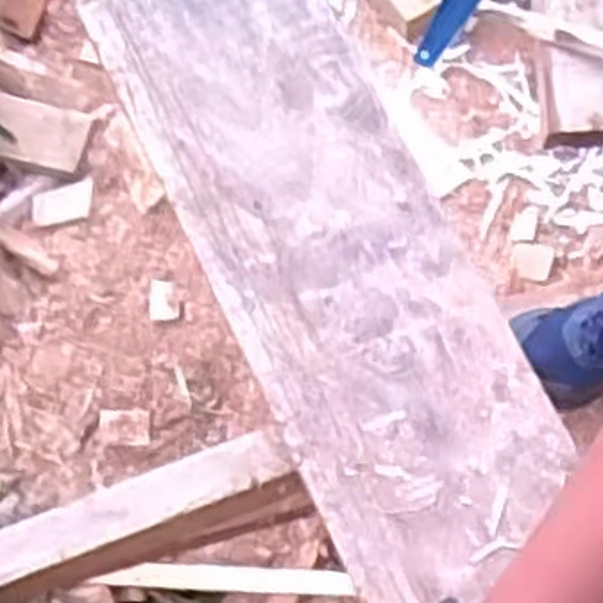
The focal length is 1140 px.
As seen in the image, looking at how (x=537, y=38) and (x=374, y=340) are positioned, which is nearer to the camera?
(x=374, y=340)

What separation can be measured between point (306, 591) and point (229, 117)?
0.702 m

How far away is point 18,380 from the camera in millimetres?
1480

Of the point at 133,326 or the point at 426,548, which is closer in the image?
the point at 426,548

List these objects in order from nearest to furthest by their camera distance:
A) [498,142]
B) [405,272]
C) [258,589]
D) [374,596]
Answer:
[374,596] < [405,272] < [258,589] < [498,142]

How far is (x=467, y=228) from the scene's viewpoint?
4.677 feet

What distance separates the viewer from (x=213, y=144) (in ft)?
2.499

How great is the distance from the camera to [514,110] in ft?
4.868

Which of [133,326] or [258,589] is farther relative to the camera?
[133,326]

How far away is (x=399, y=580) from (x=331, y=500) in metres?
0.061

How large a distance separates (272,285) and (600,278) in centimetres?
71.4

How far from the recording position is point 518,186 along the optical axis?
142.4cm

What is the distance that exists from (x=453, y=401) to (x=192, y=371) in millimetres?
780

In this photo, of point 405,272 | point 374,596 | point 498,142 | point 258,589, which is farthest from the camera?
point 498,142

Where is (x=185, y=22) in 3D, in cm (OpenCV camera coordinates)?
(-7.8, -18.9, 80.0)

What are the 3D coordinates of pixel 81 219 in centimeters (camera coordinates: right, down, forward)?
(-29.0, -10.8, 156.0)

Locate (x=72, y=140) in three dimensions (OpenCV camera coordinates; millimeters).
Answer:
(-311, -219, 1613)

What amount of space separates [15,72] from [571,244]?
2.756ft

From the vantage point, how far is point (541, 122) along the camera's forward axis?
4.820ft

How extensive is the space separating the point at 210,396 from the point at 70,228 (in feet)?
1.064

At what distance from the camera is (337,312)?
0.709 metres

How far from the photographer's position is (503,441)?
0.671 meters

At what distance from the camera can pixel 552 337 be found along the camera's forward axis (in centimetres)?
118.2
